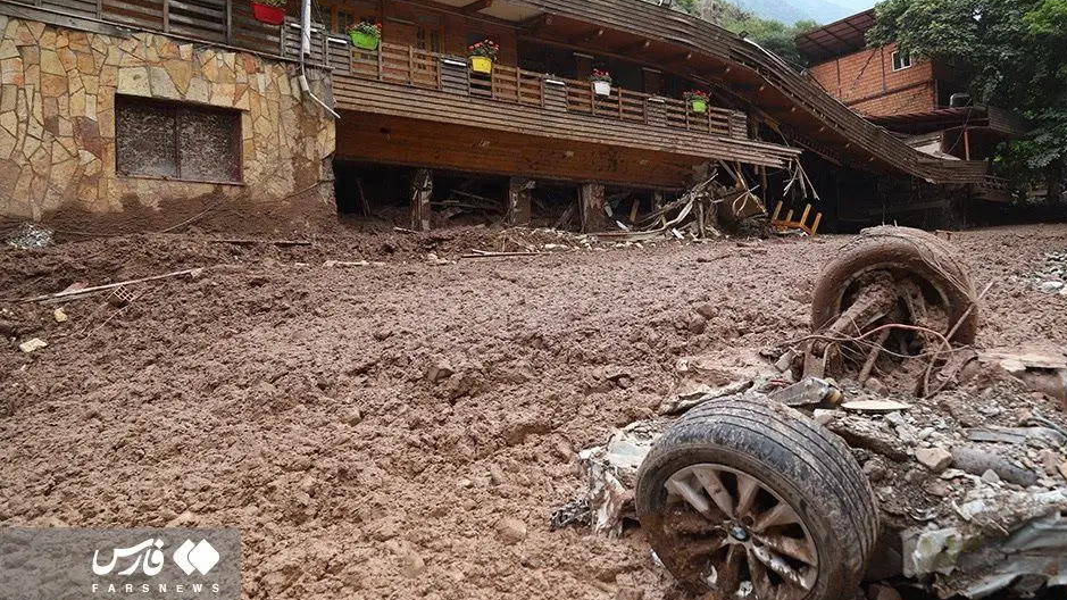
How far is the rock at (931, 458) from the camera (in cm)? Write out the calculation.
Edges: (915, 458), (952, 458)
True size ≈ 19.9 cm
Size in the image = 952 − 915 = 37 px
Focal length ≈ 670 px
Distance from the camera = focal length × true size ÷ size in the image = 670 × 19.9 ÷ 37 = 360.4 cm
